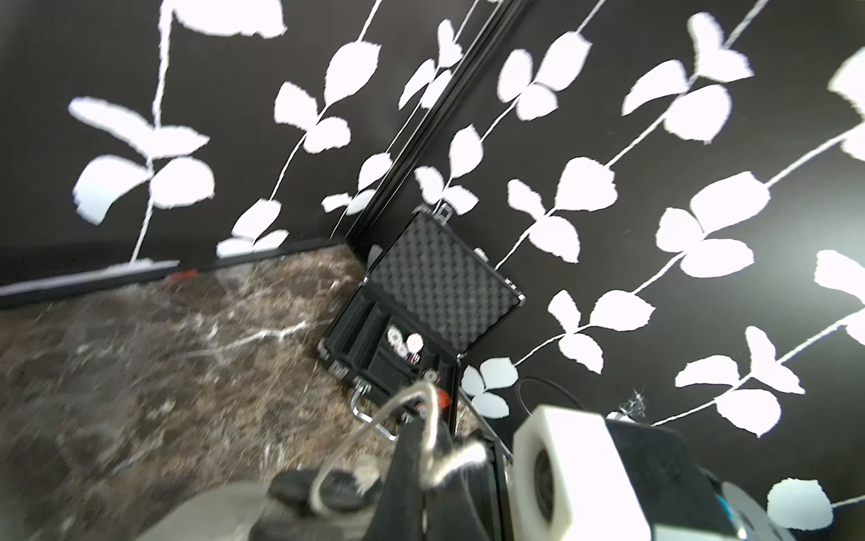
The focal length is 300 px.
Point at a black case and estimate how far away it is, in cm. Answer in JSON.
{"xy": [430, 288], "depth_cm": 68.8}
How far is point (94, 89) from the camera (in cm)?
28.2
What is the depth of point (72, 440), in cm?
30.2
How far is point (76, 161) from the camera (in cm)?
31.3
